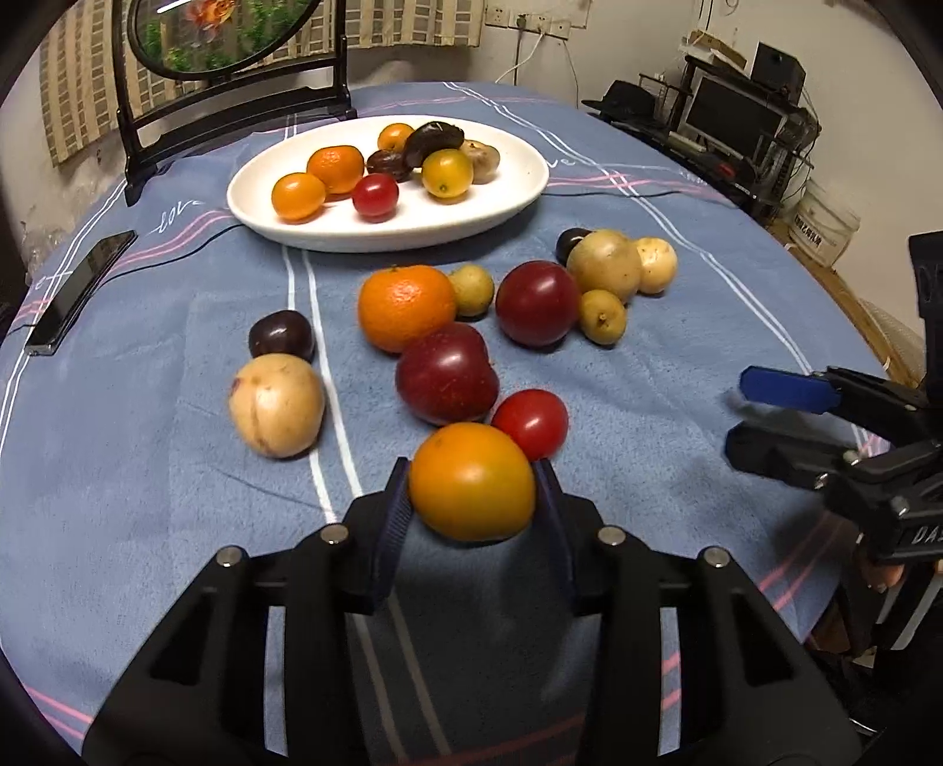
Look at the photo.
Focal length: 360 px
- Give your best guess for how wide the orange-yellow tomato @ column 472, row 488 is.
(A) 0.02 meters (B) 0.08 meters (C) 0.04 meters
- C
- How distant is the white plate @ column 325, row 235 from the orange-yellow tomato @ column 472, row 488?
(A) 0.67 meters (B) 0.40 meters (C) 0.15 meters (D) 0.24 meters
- C
